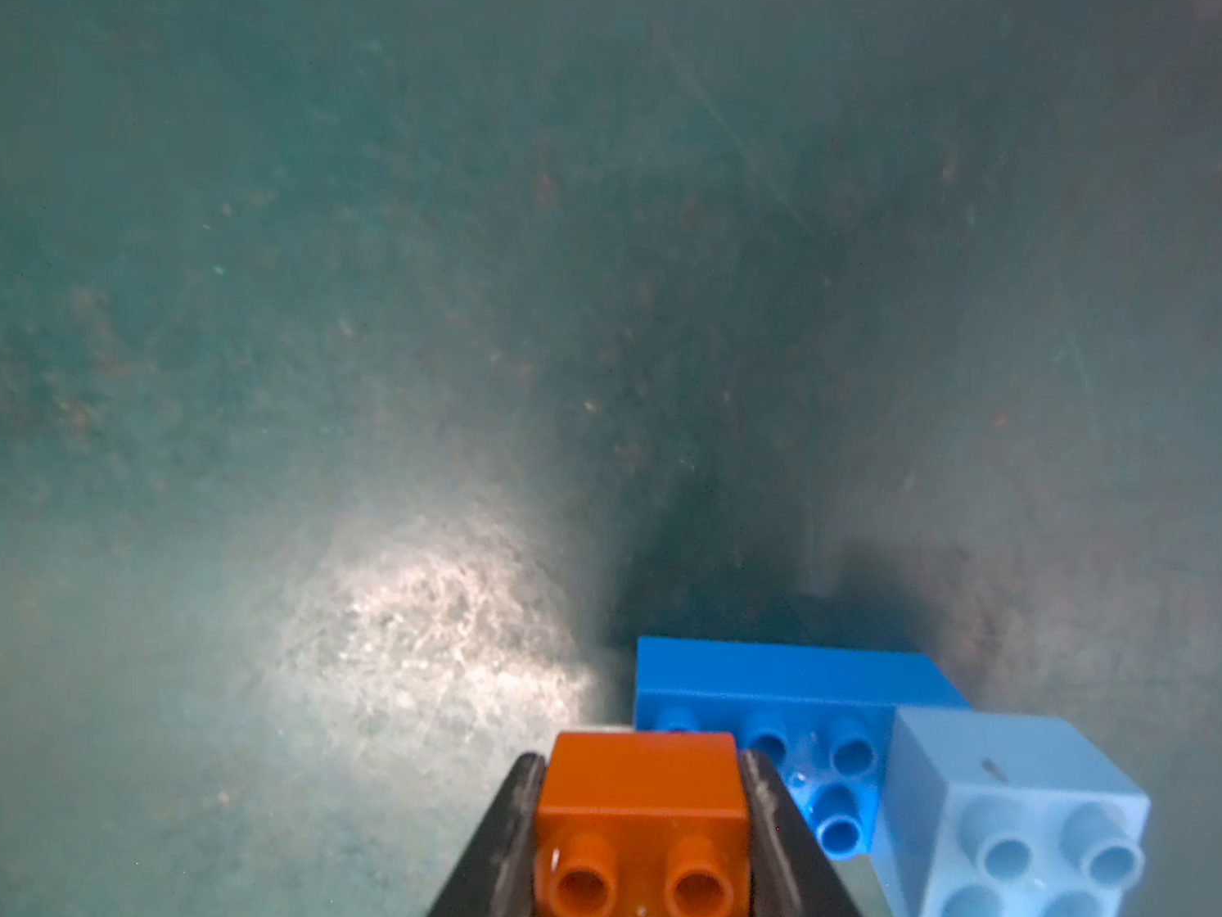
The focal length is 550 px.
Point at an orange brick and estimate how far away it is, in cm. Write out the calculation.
Pixel: (640, 821)
Endpoints: (537, 854), (747, 854)
Apparent size = 747 - 537 = 210 px
Real size ≈ 2.9 cm
Depth = focal length * real size / apparent size = 550 * 2.9 / 210 = 7.6 cm
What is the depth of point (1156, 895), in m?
0.139
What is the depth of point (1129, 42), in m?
0.100
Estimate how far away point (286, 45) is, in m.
0.100
